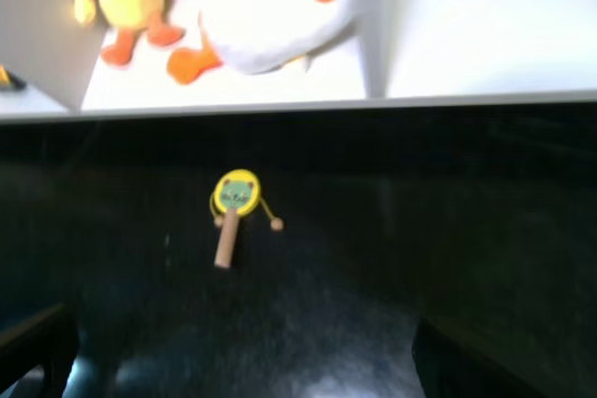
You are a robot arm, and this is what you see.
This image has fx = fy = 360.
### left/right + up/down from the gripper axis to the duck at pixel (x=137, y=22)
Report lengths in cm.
Left: 11.8 cm, up: 6.1 cm

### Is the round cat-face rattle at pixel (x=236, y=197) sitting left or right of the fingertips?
Left

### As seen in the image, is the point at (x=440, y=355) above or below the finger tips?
Below

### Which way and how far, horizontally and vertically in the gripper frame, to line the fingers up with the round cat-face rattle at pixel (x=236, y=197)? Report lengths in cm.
Left: 2.0 cm, down: 9.8 cm

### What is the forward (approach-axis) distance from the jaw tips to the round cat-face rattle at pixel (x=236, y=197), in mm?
257 mm

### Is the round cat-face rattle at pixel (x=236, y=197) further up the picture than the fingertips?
Yes

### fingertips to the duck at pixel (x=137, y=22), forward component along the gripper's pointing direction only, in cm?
32.5 cm

